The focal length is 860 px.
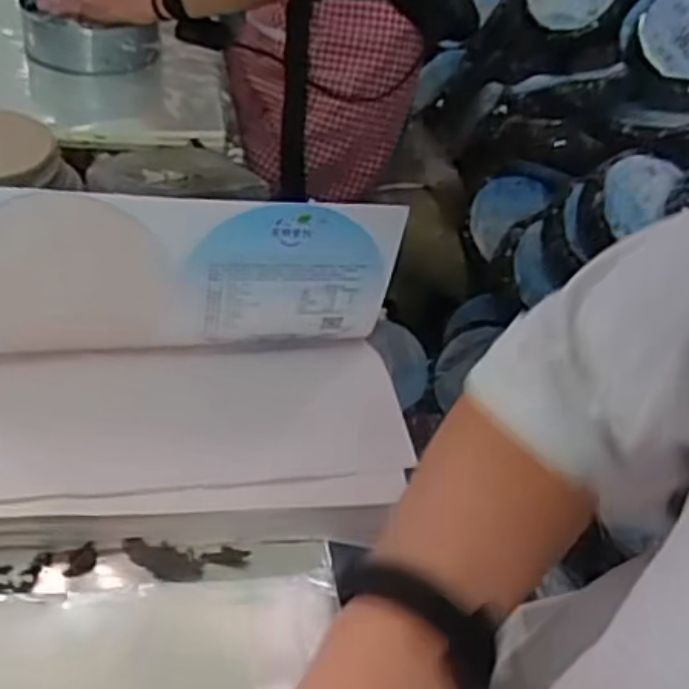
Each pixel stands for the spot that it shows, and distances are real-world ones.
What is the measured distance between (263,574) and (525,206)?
2.801 feet

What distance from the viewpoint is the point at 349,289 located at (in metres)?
0.676

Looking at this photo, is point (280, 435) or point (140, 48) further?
point (140, 48)

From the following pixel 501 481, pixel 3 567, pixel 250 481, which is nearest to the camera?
pixel 501 481

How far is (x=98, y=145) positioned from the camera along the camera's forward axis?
0.992 m

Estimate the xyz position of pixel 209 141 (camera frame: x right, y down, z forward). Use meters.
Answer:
(-0.158, -0.235, 1.004)

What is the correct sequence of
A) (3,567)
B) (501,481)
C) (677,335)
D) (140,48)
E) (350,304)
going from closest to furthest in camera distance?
1. (677,335)
2. (501,481)
3. (3,567)
4. (350,304)
5. (140,48)

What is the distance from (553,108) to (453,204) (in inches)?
7.20

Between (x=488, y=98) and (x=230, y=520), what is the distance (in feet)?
3.228

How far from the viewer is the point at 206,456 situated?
2.008 ft

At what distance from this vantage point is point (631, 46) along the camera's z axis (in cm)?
128.5

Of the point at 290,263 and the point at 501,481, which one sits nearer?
the point at 501,481

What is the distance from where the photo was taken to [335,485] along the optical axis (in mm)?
612

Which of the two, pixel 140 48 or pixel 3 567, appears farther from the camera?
pixel 140 48

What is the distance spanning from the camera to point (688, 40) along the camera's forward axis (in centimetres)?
123.4

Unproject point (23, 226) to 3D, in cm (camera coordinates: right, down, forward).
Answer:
(-22.4, -8.2, 59.2)

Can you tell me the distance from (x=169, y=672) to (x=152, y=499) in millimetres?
119

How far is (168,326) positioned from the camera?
0.676 m

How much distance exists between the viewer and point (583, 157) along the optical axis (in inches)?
48.41

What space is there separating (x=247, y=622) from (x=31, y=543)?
0.510ft

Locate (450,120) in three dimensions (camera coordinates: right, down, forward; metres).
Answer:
(0.163, -0.346, 1.364)

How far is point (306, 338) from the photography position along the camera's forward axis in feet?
2.356

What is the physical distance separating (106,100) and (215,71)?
166mm
